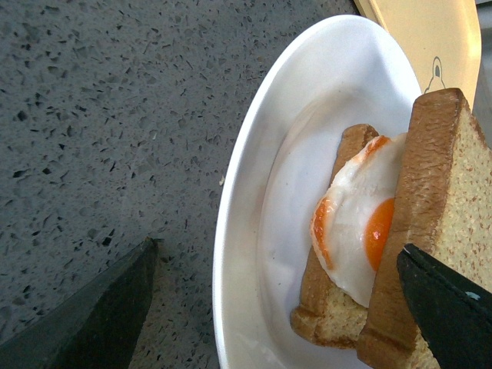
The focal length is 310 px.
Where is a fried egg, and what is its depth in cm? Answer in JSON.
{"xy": [349, 231], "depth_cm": 13.9}
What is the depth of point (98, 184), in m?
0.088
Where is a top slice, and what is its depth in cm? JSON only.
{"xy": [442, 200], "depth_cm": 11.5}
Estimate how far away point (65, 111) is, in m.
0.083
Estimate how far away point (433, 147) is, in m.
0.122
